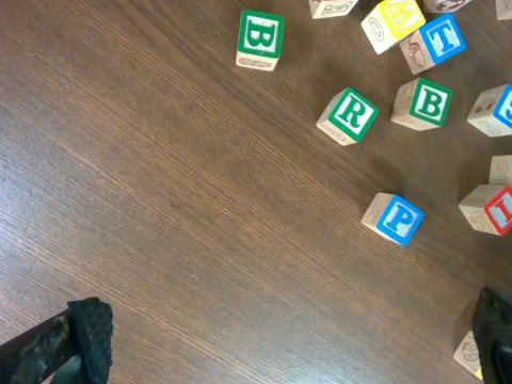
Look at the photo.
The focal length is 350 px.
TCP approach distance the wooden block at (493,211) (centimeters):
17.2
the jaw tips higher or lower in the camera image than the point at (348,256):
lower
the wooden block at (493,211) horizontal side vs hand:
right
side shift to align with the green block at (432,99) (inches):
right by 4.5
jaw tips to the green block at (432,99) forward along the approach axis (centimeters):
19.8
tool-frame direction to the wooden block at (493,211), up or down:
down
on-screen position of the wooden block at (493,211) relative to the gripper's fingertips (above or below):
above
